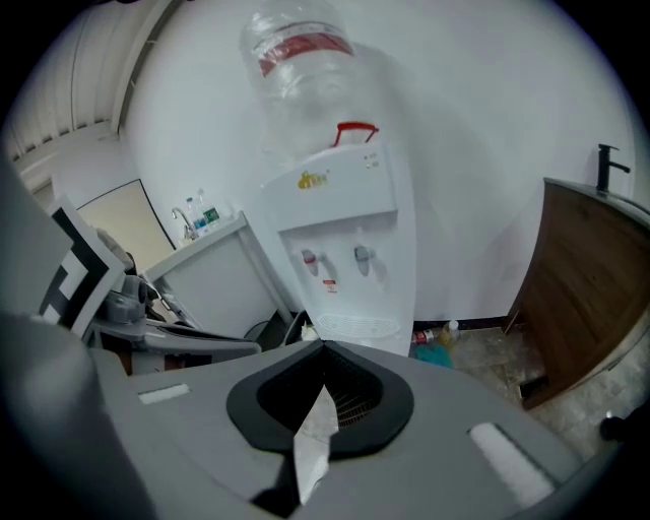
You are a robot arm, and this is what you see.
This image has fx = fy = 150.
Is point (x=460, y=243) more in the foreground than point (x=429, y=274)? yes
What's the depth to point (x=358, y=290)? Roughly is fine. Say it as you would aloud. three hundred fifty-seven millimetres
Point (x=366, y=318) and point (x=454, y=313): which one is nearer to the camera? point (x=366, y=318)
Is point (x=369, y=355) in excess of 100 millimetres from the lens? no
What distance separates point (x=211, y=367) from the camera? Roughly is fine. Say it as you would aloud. fifty-seven millimetres
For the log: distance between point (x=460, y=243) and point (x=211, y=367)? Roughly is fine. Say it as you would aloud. six hundred twenty millimetres
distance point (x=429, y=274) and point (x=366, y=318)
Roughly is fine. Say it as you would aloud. three hundred twenty millimetres
